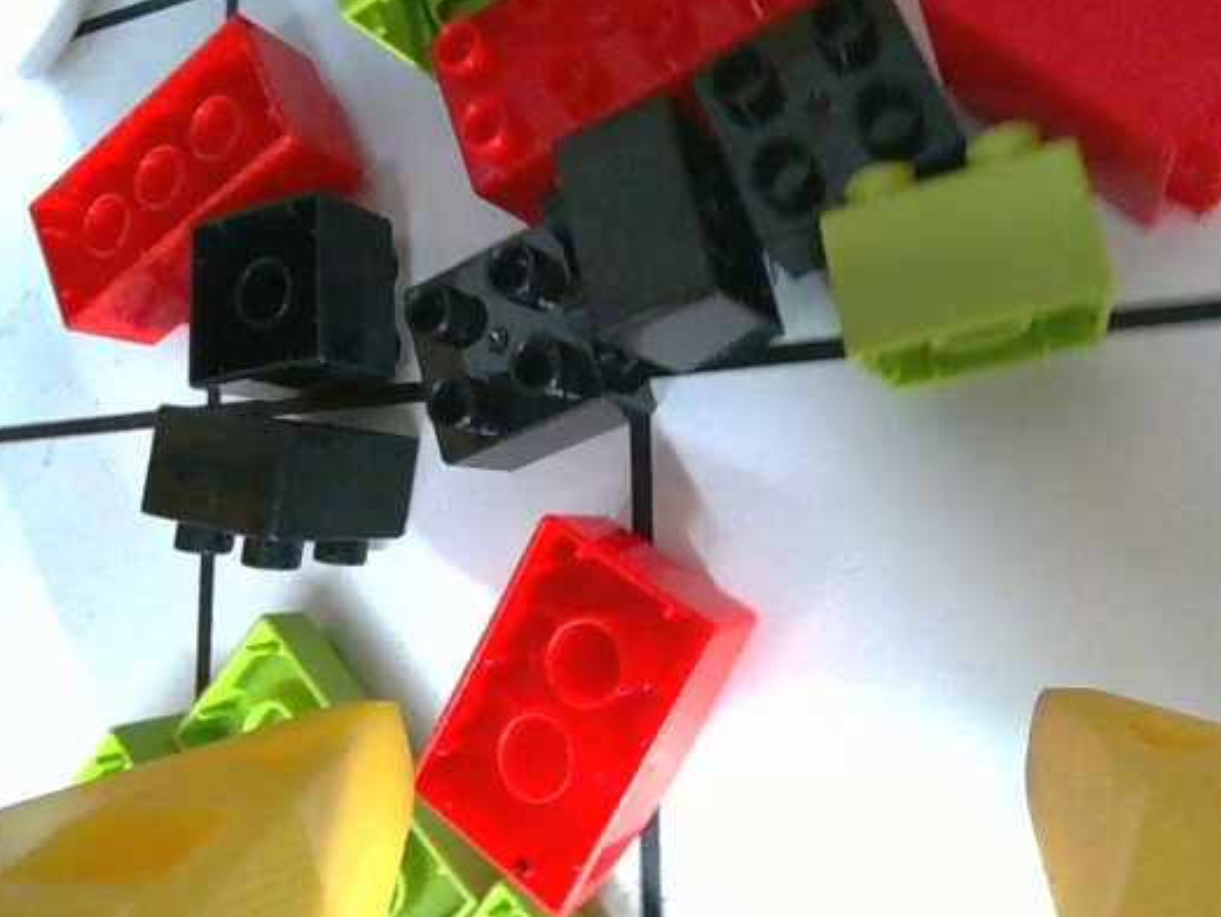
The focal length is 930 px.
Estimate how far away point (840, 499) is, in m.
0.14
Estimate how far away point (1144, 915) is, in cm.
7.1
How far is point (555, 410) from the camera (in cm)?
14.1
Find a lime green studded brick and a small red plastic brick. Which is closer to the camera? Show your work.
Lime green studded brick: at (967, 270), depth ≈ 11.0 cm
Small red plastic brick: at (244, 127), depth ≈ 17.0 cm
Comparison: 11.0 < 17.0
Answer: lime green studded brick
